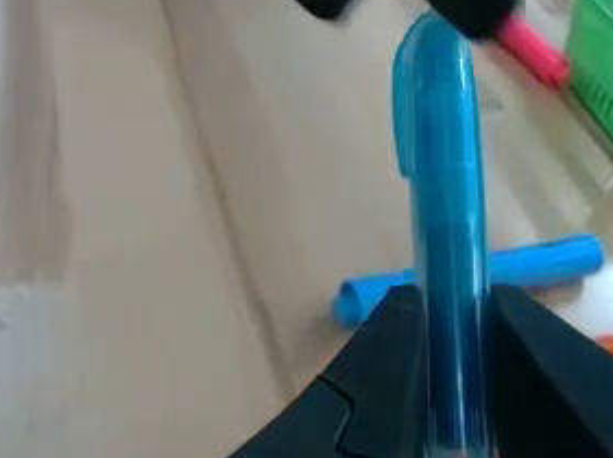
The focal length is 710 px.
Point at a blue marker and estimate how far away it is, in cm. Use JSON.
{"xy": [435, 83], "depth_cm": 12.9}
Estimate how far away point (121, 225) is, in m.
0.26
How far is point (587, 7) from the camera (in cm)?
39.0
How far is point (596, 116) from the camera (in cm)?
40.5
